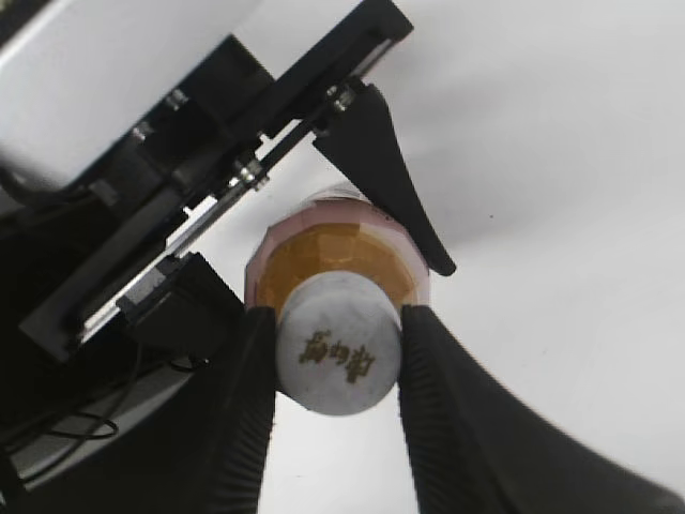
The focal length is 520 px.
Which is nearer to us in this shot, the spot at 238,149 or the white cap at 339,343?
the white cap at 339,343
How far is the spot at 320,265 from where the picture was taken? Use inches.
roughly 6.0 inches
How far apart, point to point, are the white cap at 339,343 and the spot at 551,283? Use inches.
roughly 10.3 inches
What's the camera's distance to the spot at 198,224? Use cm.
roughly 18.2 centimeters
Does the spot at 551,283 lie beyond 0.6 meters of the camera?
no
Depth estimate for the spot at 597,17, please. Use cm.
roughly 32.2 centimeters
